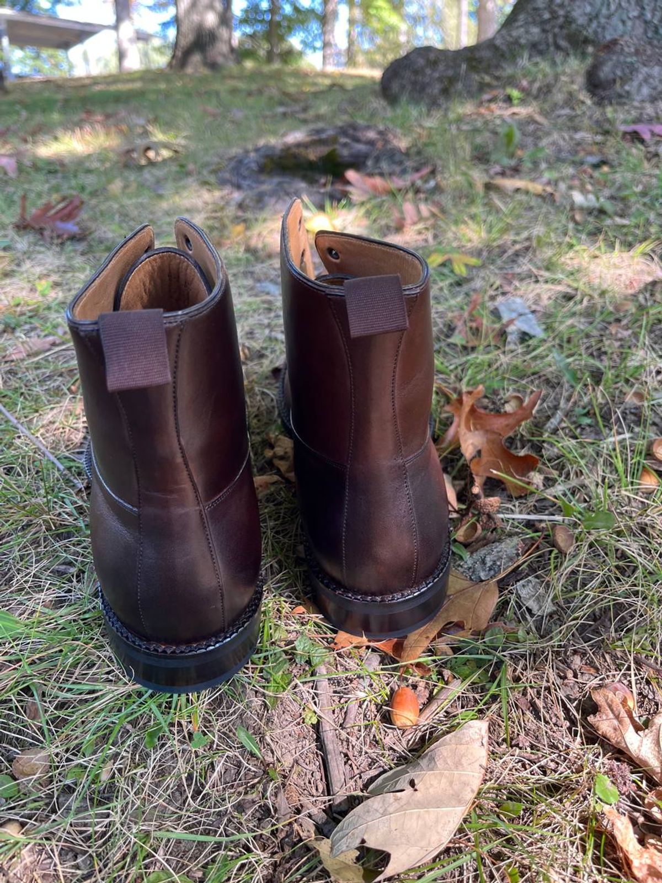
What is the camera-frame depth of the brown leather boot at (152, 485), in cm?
30.8
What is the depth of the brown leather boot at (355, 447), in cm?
33.6
